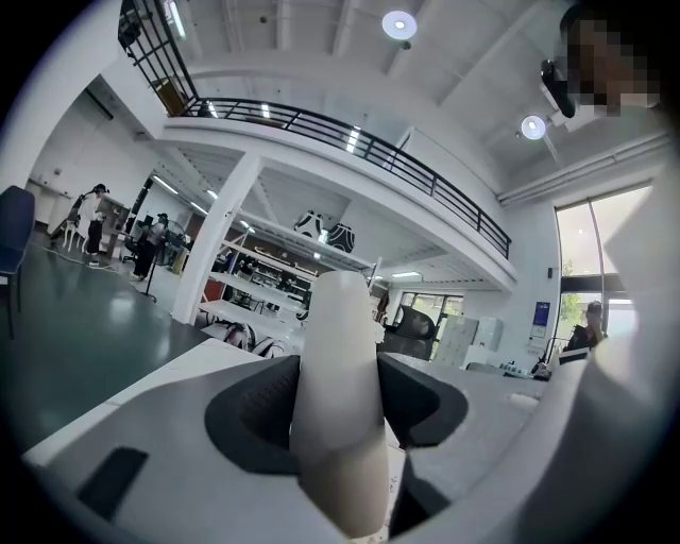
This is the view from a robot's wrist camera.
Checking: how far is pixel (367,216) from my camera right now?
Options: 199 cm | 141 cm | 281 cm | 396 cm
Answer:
281 cm
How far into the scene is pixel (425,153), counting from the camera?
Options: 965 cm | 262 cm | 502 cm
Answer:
262 cm
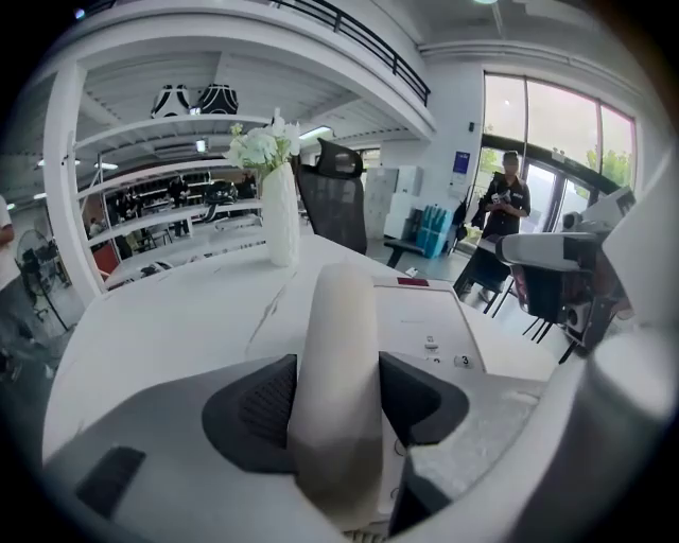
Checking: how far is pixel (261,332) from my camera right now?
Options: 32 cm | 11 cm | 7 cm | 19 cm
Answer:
19 cm
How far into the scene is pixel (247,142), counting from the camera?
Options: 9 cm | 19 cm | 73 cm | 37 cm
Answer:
19 cm
